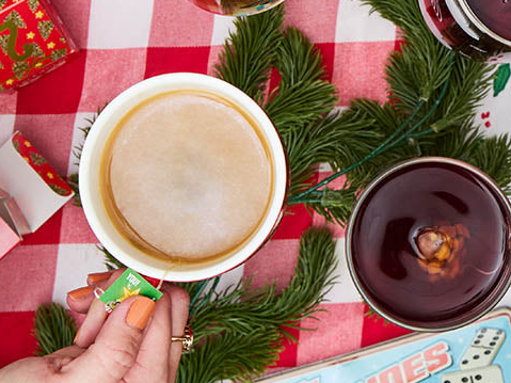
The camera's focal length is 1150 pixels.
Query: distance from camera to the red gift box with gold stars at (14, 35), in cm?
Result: 63.8cm
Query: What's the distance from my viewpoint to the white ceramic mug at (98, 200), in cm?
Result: 55.5cm
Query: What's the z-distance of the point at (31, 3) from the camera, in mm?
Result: 638mm
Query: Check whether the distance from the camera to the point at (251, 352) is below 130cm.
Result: Yes
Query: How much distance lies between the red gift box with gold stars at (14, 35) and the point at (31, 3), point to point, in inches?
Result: 0.8in
